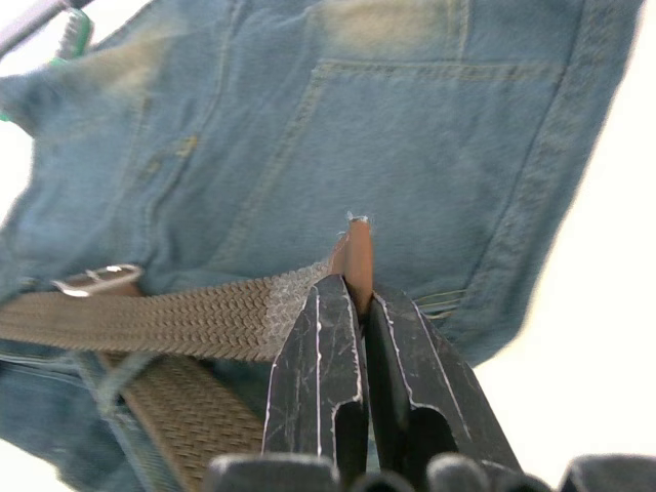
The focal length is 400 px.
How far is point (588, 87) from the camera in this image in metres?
0.170

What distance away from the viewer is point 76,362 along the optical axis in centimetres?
19.9

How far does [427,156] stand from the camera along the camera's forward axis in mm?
196

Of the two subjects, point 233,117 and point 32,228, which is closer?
point 233,117

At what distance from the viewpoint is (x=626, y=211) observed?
0.502 feet

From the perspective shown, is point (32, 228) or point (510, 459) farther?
point (32, 228)

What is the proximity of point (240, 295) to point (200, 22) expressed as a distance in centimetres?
27.7

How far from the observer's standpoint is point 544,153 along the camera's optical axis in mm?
169

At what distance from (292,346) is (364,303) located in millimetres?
22

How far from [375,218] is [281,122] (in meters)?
0.096

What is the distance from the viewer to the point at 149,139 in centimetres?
32.0

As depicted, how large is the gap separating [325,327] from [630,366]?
123mm

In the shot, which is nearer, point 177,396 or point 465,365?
point 465,365

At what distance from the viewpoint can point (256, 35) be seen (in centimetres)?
28.5

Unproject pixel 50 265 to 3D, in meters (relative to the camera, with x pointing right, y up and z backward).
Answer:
(-0.223, -0.014, -0.317)

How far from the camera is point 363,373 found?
6.3 centimetres

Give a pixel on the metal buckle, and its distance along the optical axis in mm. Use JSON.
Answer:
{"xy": [97, 279], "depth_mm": 242}

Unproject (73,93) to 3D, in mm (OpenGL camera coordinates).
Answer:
(-269, 162, -414)
